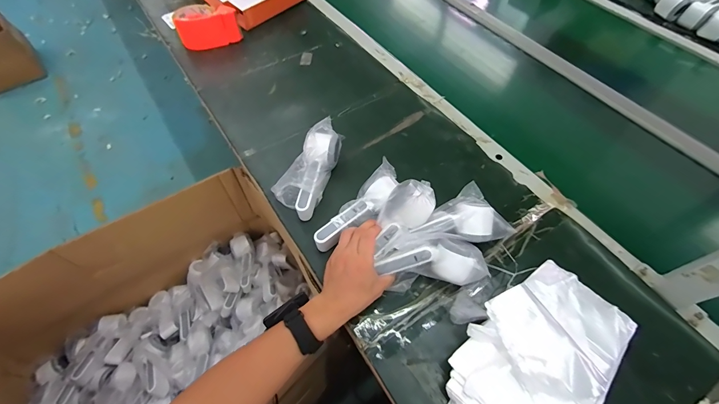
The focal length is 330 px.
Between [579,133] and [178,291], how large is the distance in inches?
79.39

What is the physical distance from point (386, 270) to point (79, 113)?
2.018 meters

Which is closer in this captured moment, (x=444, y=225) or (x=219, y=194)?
(x=444, y=225)

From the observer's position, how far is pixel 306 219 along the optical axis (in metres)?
0.567

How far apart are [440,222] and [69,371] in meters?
0.914

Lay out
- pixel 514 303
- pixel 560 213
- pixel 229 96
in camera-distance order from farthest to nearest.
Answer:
pixel 229 96, pixel 560 213, pixel 514 303

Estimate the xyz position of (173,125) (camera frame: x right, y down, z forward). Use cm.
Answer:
(-95.8, -39.6, 169.8)

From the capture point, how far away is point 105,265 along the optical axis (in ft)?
2.420

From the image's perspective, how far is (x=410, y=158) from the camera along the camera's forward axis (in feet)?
2.085

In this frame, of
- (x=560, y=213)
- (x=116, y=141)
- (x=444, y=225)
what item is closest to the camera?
(x=444, y=225)

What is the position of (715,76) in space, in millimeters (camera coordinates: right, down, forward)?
(1577, -554, 1458)

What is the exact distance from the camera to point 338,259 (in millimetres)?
465

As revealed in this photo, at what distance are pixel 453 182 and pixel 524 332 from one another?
28.3 centimetres

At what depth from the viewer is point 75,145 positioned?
161.2 cm

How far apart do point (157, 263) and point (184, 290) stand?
0.366 feet

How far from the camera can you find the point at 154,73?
6.267 ft

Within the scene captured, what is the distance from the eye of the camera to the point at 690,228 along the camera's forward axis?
1026 mm

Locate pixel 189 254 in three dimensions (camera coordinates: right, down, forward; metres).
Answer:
(-0.454, 0.140, 0.880)

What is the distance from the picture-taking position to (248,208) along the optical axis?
0.855 m

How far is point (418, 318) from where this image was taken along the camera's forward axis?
477 millimetres

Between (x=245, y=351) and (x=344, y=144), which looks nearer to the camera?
(x=245, y=351)

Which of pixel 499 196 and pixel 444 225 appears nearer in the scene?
pixel 444 225

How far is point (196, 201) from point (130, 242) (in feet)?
0.540
